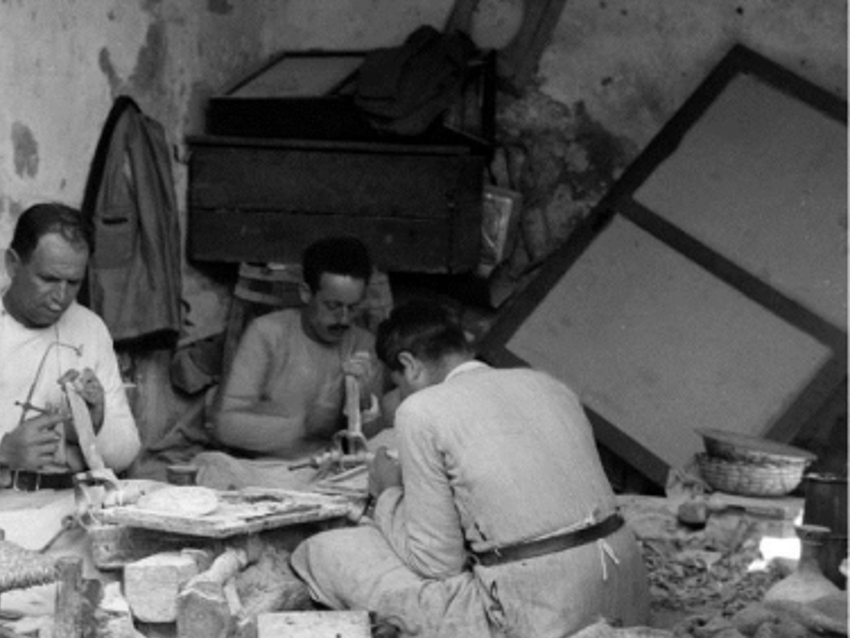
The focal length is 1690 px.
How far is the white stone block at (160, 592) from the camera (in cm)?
580.1
